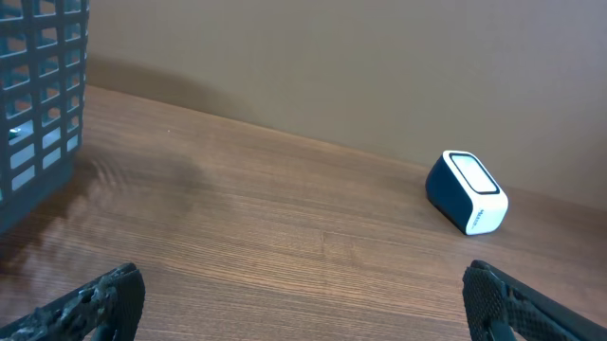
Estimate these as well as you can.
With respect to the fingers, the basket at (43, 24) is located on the left.
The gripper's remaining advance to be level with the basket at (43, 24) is 0.18 meters.
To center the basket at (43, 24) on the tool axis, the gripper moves 0.20 meters to the left and 0.07 meters up.
